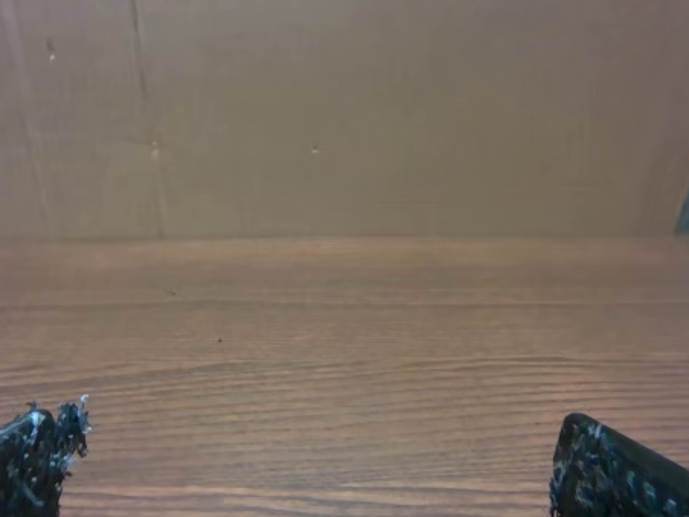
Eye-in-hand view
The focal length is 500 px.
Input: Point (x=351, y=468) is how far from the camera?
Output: 31.4 centimetres
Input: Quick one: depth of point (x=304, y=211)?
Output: 62.9 centimetres
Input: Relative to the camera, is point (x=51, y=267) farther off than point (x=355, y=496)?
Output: yes
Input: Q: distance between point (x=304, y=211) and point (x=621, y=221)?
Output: 41.6 centimetres
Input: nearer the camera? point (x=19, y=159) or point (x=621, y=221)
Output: point (x=19, y=159)
